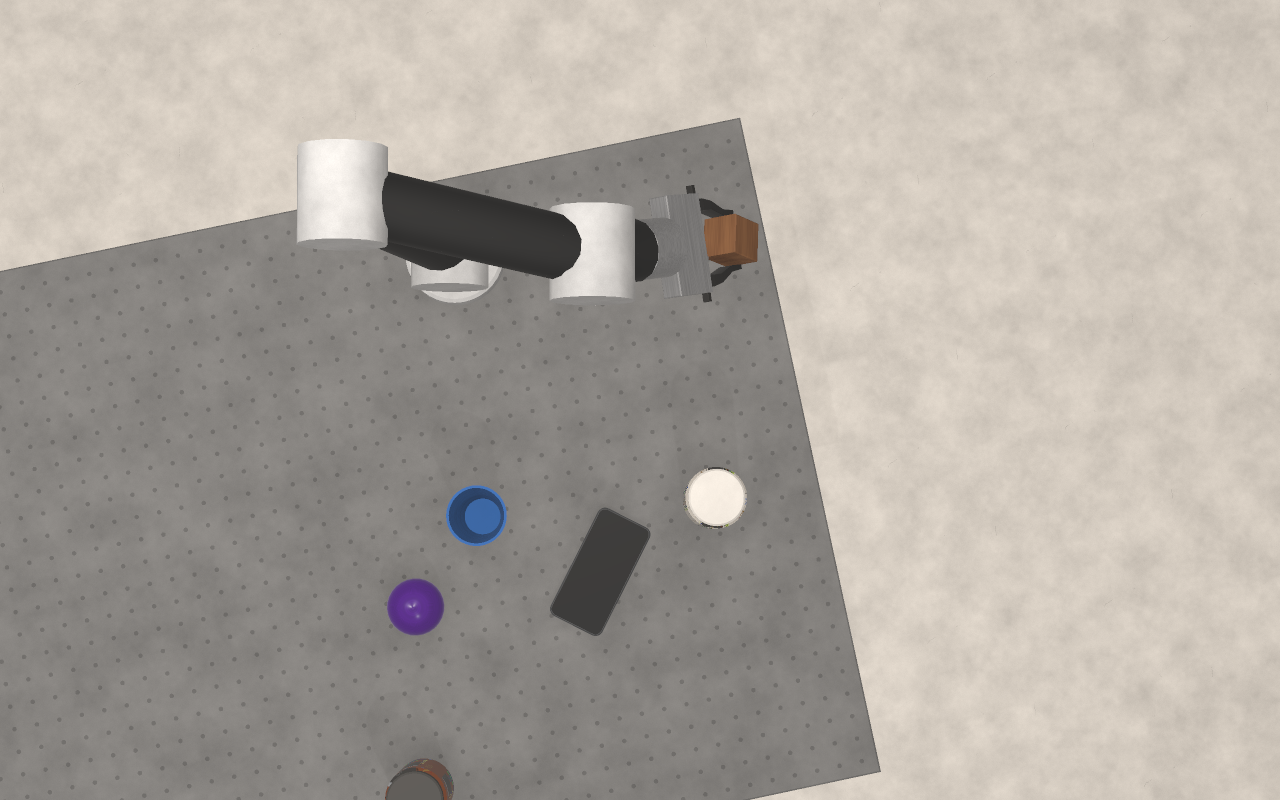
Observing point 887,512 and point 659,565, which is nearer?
point 659,565

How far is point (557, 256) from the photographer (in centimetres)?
215.7

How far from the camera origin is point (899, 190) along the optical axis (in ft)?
10.76

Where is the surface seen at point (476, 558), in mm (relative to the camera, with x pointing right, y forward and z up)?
(-194, 2521, -188)

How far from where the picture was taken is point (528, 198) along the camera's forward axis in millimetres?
2549

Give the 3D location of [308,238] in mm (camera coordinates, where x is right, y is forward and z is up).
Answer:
(-319, 2045, 155)

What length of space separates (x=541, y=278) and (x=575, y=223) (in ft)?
1.24

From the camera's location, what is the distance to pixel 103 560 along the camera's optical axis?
251.9cm

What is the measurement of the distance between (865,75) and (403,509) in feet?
3.85

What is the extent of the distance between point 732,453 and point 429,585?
39.0 cm

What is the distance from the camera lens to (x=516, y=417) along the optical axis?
2.53 metres

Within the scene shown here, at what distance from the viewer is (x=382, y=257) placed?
2543 millimetres

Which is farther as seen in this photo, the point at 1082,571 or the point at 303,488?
the point at 1082,571

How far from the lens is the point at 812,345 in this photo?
10.704 feet

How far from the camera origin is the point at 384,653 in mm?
2513

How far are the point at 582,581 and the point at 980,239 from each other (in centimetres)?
107.0

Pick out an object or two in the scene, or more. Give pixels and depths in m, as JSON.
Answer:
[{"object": "jar", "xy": [715, 498], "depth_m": 2.374}, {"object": "phone", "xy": [600, 571], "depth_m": 2.512}]
